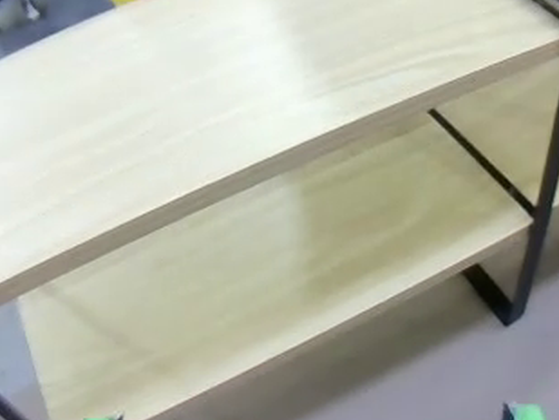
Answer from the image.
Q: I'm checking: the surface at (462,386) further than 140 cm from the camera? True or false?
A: false
